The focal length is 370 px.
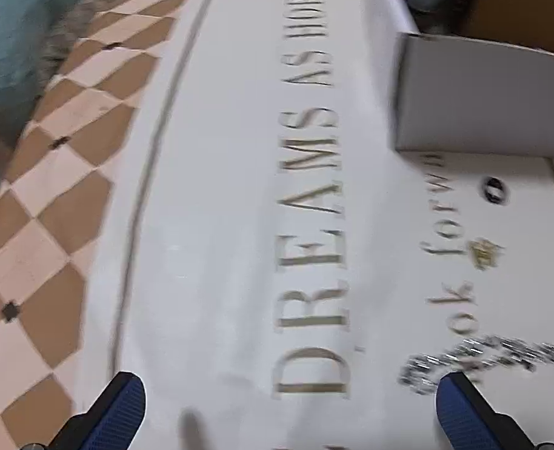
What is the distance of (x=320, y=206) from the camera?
6.65 inches

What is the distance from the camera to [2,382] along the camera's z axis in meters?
0.147

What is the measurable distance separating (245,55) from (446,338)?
0.697 feet

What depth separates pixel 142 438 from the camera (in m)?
0.128

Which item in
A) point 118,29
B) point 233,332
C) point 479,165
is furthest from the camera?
point 118,29

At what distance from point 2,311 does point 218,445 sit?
0.489 ft

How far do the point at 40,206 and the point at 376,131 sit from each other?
8.00 inches

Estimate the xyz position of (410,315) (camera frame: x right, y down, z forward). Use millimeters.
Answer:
(53, 35, 138)

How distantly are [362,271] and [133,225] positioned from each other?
11.4cm

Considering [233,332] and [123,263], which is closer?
[233,332]

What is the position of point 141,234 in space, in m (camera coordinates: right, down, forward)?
(-0.067, 0.003, 0.176)

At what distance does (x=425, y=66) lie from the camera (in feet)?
0.428

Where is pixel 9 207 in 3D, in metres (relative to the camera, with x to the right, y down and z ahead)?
(-0.183, -0.018, 0.207)

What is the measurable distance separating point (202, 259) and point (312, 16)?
208mm

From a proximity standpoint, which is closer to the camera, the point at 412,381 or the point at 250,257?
the point at 412,381

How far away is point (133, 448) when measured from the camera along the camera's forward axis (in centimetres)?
12.6

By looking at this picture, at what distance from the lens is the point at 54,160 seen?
21.9 centimetres

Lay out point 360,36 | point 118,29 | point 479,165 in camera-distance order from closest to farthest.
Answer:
point 479,165 → point 360,36 → point 118,29

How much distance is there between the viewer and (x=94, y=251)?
176 mm

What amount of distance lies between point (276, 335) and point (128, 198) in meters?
0.110

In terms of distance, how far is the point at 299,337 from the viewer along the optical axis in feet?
0.462

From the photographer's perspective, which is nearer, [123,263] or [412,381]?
[412,381]

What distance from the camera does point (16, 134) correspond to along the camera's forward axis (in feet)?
0.975
